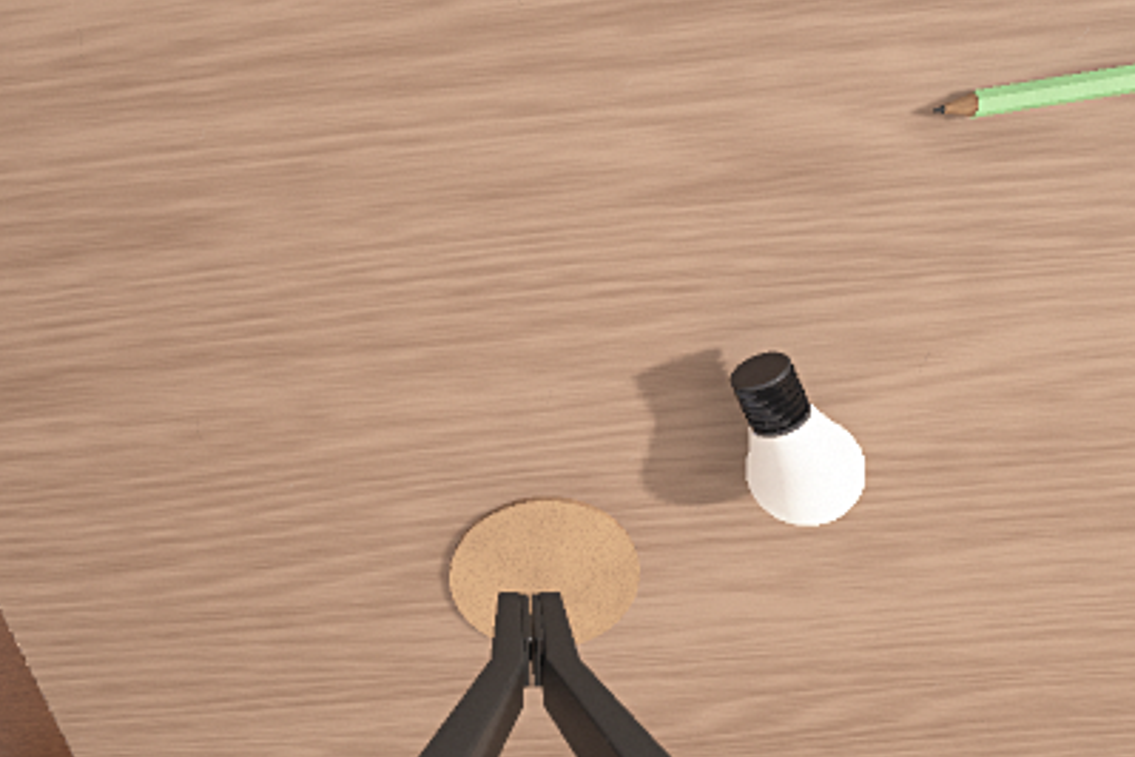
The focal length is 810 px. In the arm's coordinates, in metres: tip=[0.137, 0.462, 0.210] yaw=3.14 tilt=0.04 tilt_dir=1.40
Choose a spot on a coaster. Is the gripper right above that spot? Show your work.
Coaster: at (547, 559)
Spot straight below the gripper: (507, 299)
Offset right in the image: about 0.021 m
Offset up in the image: about -0.136 m
Image right, in the arm's axes = (cos(yaw), sin(yaw)) = (cos(3.14), sin(3.14)) = (-1.000, 0.002)
Image up, in the arm's axes = (-sin(yaw), cos(yaw)) = (-0.002, -1.000)
Move = offset right * image right + offset up * image up = 0.021 * (-1.000, 0.002) + (-0.136) * (-0.002, -1.000) = (-0.021, 0.136) m
Goal = tip + move = (0.137, 0.462) + (-0.021, 0.136) = (0.116, 0.598) m
Distance to move = sqrt((-0.021)^2 + 0.136^2) = 0.138 m
Lined up (within 0.02 m)? 0.138 >= 0.02, so no
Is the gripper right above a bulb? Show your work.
Bulb: at (795, 445)
Spot straight below the gripper: (507, 299)
Offset right in the image: about 0.117 m
Offset up in the image: about -0.050 m
Image right, in the arm's axes = (cos(yaw), sin(yaw)) = (cos(3.14), sin(3.14)) = (-1.000, 0.002)
Image up, in the arm's axes = (-sin(yaw), cos(yaw)) = (-0.002, -1.000)
Move = offset right * image right + offset up * image up = 0.117 * (-1.000, 0.002) + (-0.050) * (-0.002, -1.000) = (-0.117, 0.050) m
Goal = tip + move = (0.137, 0.462) + (-0.117, 0.050) = (0.020, 0.512) m
Distance to move = sqrt((-0.117)^2 + 0.050^2) = 0.127 m
Lined up (within 0.02 m)? 0.127 >= 0.02, so no
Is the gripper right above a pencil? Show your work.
Pencil: at (1133, 78)
Spot straight below the gripper: (507, 299)
Offset right in the image: about 0.223 m
Offset up in the image: about 0.084 m
Image right, in the arm's axes = (cos(yaw), sin(yaw)) = (cos(3.14), sin(3.14)) = (-1.000, 0.002)
Image up, in the arm's axes = (-sin(yaw), cos(yaw)) = (-0.002, -1.000)
Move = offset right * image right + offset up * image up = 0.223 * (-1.000, 0.002) + 0.084 * (-0.002, -1.000) = (-0.223, -0.084) m
Goal = tip + move = (0.137, 0.462) + (-0.223, -0.084) = (-0.086, 0.378) m
Distance to move = sqrt((-0.223)^2 + (-0.084)^2) = 0.238 m
Lined up (within 0.02 m)? 0.238 >= 0.02, so no
